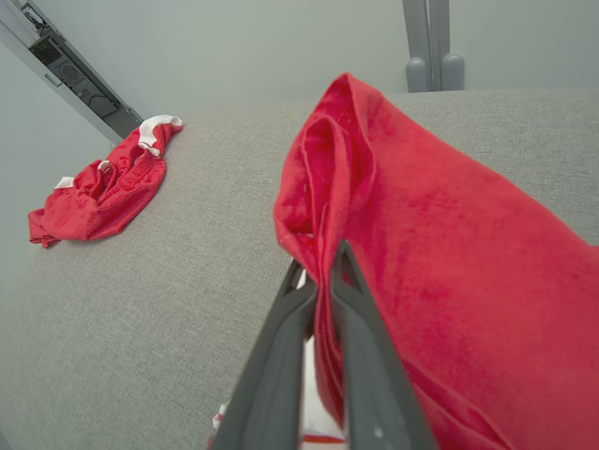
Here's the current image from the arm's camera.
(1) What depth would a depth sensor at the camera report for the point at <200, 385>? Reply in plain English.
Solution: Looks like 23.2 centimetres.
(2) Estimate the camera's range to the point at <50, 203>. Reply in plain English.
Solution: Somewhere near 44.2 centimetres.
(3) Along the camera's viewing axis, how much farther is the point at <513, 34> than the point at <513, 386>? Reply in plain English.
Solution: About 33.3 centimetres.
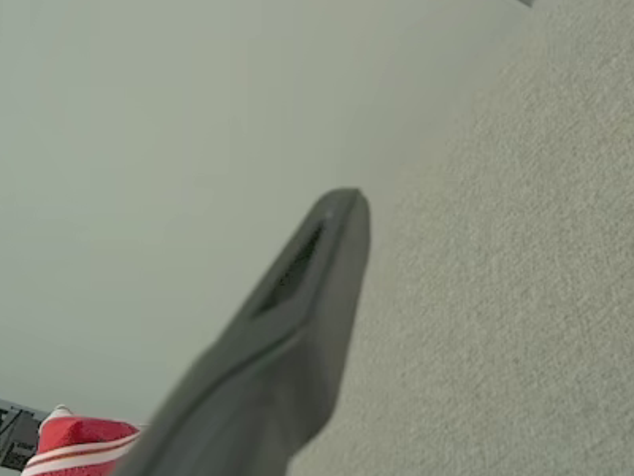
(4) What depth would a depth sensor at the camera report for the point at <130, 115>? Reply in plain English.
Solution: Looks like 93.6 centimetres.
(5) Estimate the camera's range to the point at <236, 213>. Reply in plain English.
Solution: Somewhere near 102.9 centimetres.
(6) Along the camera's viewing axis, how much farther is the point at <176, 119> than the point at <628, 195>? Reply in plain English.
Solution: About 68.0 centimetres.
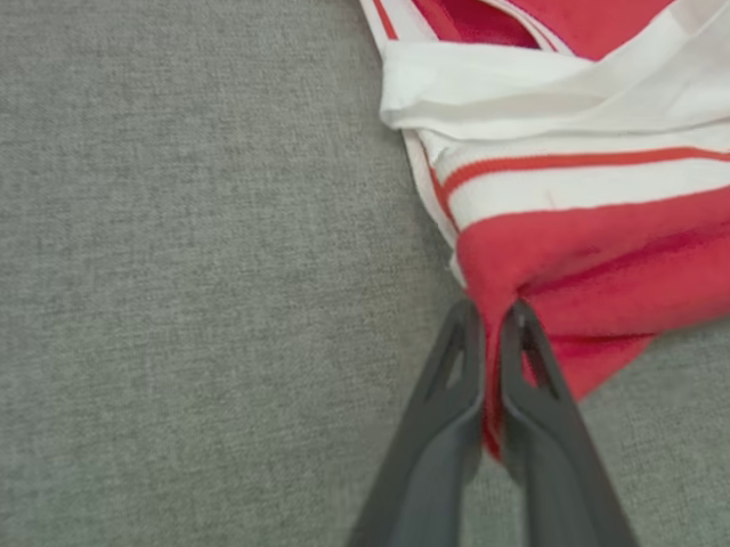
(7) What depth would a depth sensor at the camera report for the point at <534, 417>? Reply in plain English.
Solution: Looks like 7.5 centimetres.
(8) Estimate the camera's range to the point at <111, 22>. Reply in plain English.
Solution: Somewhere near 17.6 centimetres.
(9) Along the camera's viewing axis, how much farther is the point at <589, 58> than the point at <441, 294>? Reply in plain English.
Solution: About 2.9 centimetres.
